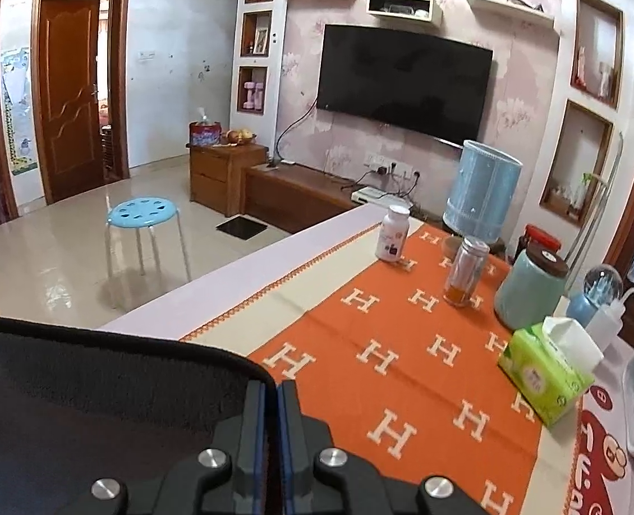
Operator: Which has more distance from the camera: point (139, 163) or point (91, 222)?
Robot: point (139, 163)
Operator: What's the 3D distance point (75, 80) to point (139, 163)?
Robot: 1.2 metres
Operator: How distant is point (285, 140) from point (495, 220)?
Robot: 2.2 metres
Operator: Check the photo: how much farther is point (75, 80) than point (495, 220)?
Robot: 1.8 metres
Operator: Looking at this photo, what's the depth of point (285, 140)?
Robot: 2.6 metres
